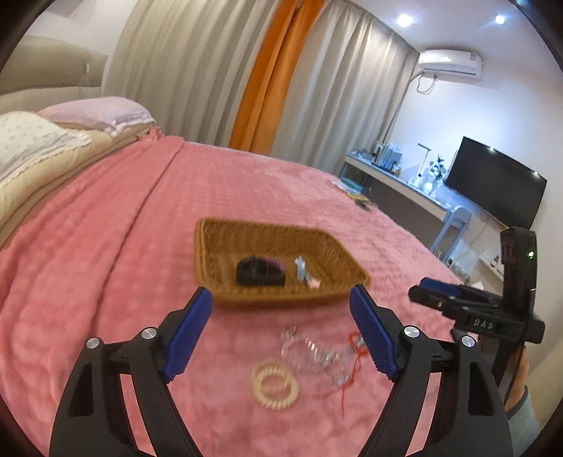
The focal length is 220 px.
> How far away does point column 427, row 190 sit from the point where this was shot in m? Digits only.
1.75
> Of point column 250, row 172 and point column 126, row 150, which lies nearer to the camera?
point column 126, row 150
> In this picture, how far from the camera is point column 421, row 128 in m? Digits only.
1.82
